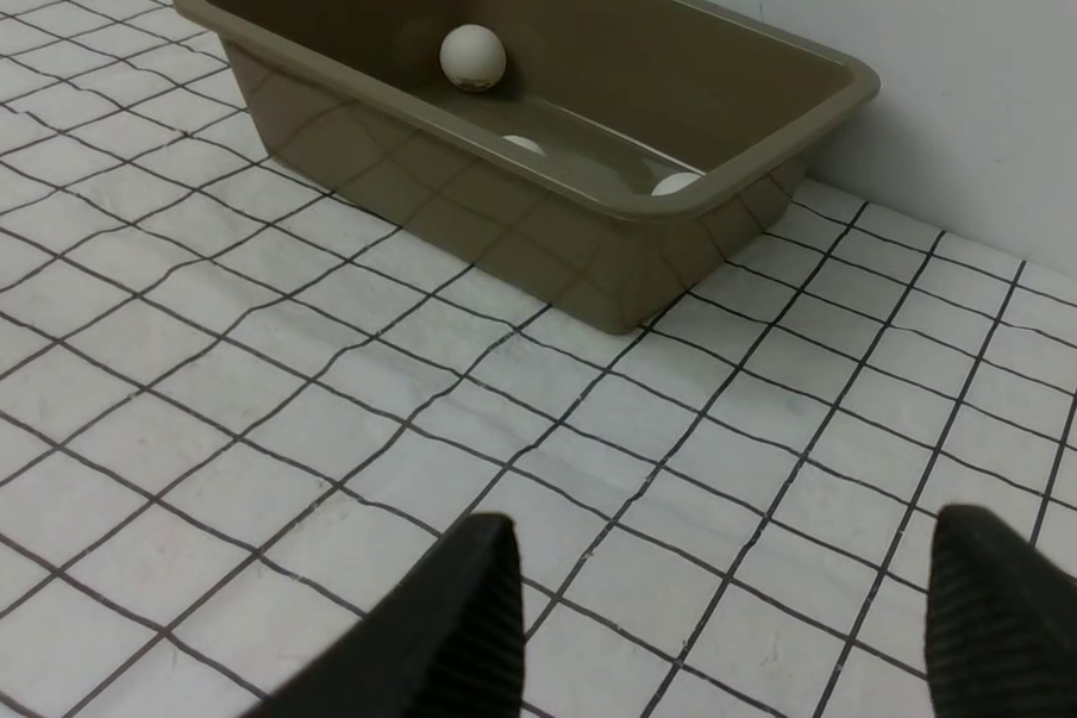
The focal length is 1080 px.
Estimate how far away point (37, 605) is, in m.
0.35
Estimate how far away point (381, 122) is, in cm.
50.0
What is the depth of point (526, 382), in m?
0.47
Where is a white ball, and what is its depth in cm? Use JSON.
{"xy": [471, 55], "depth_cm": 65.9}
